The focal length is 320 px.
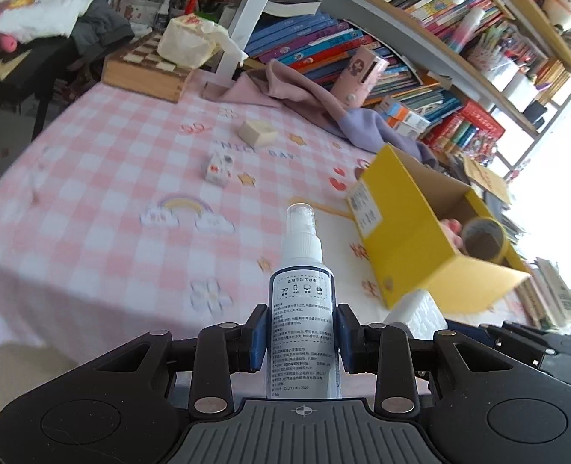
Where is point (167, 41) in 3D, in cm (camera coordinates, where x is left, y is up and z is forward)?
(21.1, 33.0, 45.8)

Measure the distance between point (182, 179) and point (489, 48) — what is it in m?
0.836

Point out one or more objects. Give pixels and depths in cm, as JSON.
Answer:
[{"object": "dark blue label", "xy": [302, 316], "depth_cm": 12.9}]

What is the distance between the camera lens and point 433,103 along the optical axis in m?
0.818

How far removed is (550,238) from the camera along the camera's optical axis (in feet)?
4.229

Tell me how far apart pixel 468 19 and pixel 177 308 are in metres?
0.913

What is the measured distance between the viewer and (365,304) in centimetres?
37.4

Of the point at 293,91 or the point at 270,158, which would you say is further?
the point at 293,91

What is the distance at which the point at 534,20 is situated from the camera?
56.5 cm

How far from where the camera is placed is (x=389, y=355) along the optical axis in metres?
0.078

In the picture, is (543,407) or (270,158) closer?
(543,407)

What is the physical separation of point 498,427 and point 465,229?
50.2 centimetres

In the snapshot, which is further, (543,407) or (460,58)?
(460,58)

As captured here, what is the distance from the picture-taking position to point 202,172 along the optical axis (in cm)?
40.4

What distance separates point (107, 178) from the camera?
1.060 ft

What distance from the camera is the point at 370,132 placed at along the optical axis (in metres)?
0.687

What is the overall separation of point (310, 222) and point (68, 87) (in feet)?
3.392

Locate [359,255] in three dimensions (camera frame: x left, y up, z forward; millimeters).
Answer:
(-101, -33, 434)
